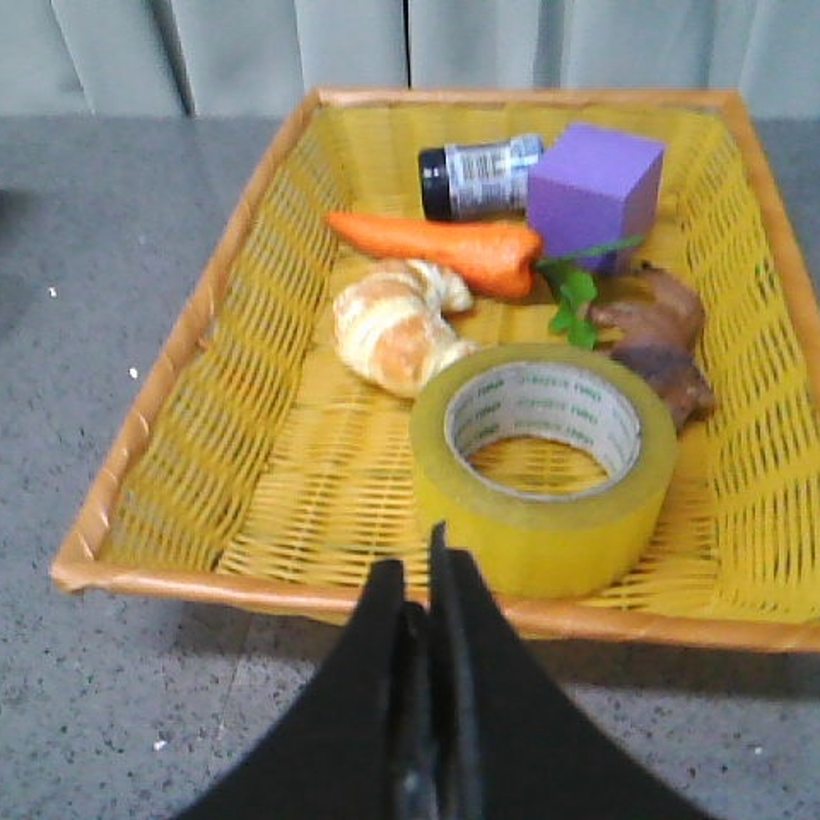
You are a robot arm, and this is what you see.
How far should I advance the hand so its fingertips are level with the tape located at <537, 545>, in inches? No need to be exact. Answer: 7 in along the approach axis.
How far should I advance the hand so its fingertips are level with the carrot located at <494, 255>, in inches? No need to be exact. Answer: 15 in along the approach axis.
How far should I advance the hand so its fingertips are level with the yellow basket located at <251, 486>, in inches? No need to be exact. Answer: 10 in along the approach axis.
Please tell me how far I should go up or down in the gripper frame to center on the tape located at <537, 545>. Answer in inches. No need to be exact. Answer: Move the gripper 4 in down.
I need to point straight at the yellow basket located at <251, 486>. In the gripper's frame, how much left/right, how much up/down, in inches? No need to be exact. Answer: Go 3 in left and 4 in down.
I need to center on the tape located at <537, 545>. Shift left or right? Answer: Going by the photo, right.
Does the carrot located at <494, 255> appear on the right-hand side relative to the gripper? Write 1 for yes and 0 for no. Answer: 1
